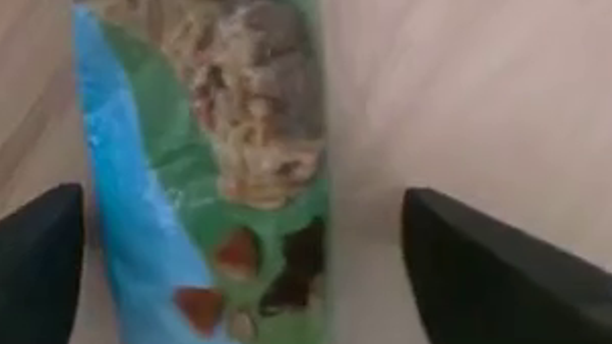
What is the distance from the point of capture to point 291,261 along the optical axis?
93mm

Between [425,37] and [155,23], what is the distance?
0.152 feet

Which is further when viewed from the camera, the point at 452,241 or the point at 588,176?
the point at 588,176

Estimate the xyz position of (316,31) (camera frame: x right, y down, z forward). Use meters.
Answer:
(0.001, -0.020, 0.096)

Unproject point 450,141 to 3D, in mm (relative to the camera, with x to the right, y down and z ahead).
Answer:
(23, -5, 114)

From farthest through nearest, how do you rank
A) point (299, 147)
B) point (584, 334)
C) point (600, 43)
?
1. point (600, 43)
2. point (299, 147)
3. point (584, 334)

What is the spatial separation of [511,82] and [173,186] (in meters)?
0.059

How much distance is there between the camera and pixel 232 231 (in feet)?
0.301

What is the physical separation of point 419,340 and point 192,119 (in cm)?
5.6

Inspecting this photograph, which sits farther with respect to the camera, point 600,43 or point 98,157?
point 600,43

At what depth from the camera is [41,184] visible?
0.108 m

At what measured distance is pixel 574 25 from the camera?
114 millimetres

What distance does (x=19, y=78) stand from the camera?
0.106 meters

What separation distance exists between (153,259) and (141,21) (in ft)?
0.108

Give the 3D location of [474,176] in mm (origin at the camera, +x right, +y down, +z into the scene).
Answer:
(27, 0, 116)

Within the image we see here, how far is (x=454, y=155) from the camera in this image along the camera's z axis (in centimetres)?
11.5

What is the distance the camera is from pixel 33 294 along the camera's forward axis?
0.076 metres

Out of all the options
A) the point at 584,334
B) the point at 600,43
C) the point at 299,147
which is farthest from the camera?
the point at 600,43

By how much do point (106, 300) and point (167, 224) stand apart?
0.098 feet

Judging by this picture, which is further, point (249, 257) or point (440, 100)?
point (440, 100)

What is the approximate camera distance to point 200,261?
0.299ft

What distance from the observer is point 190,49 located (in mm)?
90
